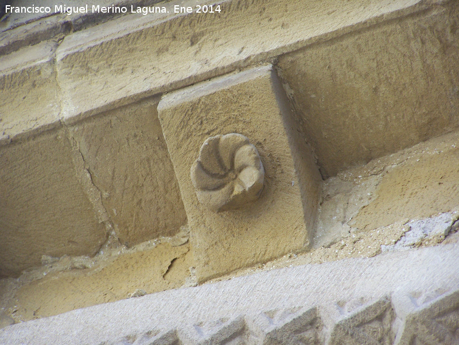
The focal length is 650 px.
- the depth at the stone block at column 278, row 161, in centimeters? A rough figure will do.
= 114
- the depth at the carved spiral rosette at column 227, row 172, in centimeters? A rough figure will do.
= 114
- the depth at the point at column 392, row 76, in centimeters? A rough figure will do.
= 118
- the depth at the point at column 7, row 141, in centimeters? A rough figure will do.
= 128
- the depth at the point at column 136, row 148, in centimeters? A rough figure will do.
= 127
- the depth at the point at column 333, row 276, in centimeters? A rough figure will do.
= 97
